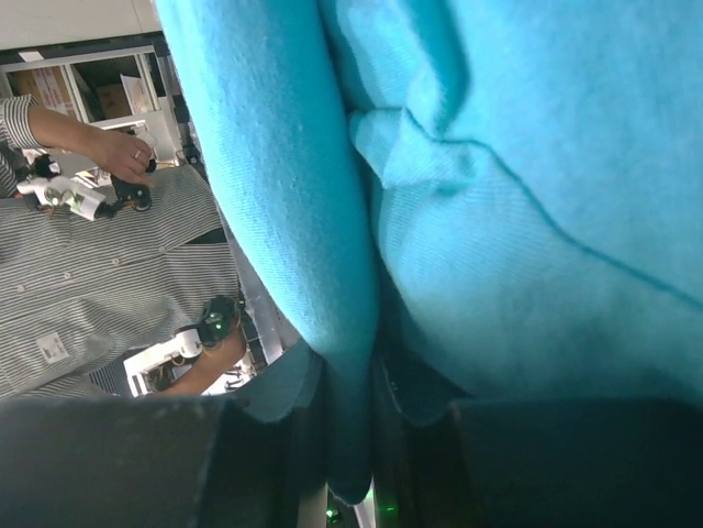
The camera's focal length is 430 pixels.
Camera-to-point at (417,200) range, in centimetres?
8.6 centimetres
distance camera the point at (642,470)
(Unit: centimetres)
2.8 centimetres
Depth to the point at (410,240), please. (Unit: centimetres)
9.0 centimetres
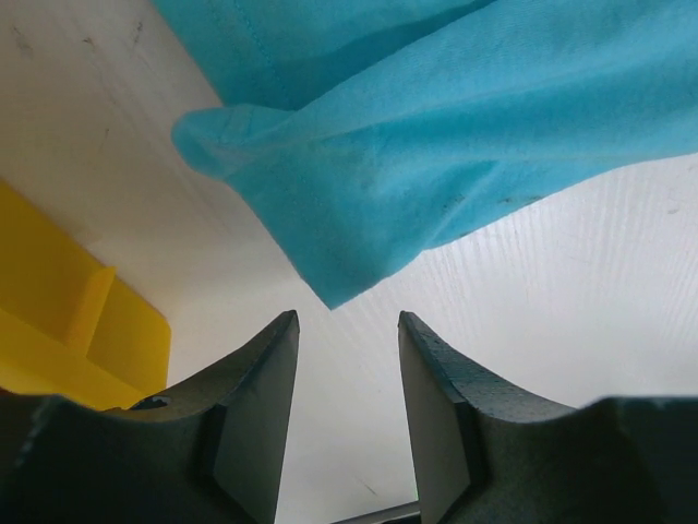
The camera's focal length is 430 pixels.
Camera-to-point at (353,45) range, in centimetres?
11.5 centimetres
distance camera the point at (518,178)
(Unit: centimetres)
15.0 centimetres
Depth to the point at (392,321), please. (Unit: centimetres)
21.3 centimetres
